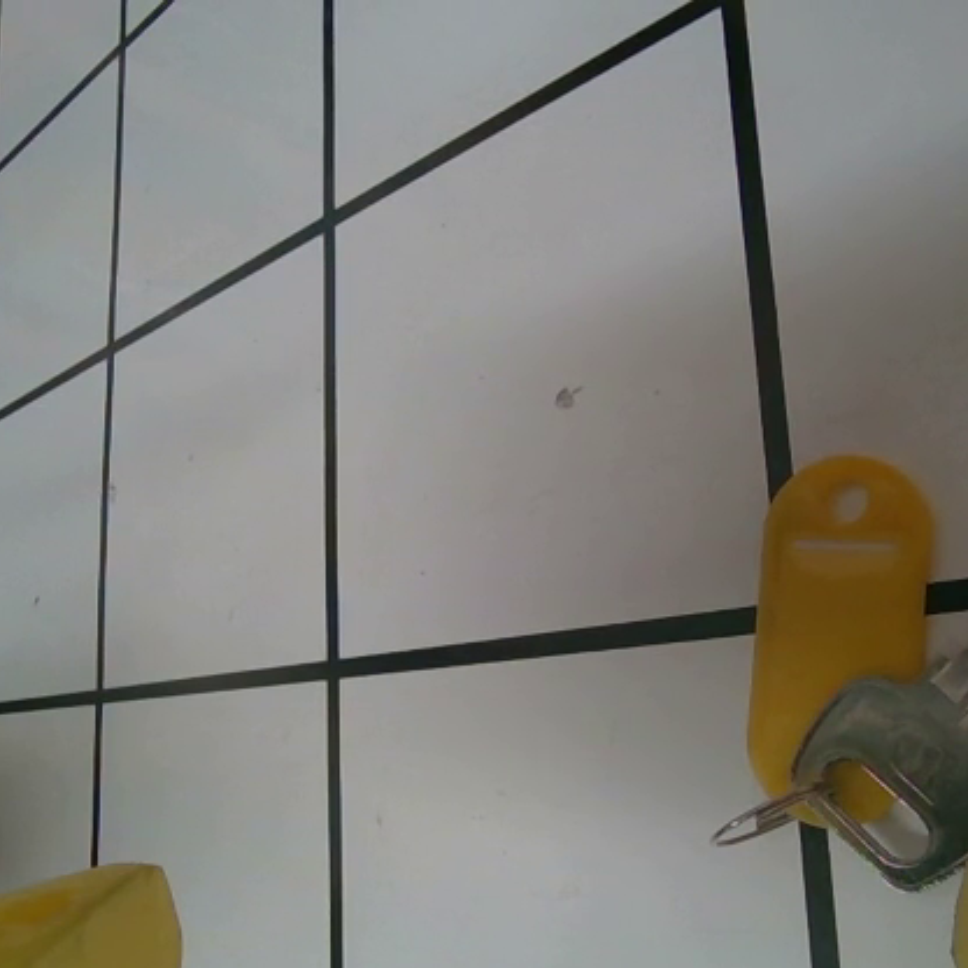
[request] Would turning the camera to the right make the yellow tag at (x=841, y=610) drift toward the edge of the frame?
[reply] No
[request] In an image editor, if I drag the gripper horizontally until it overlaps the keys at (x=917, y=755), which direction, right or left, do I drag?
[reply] Right
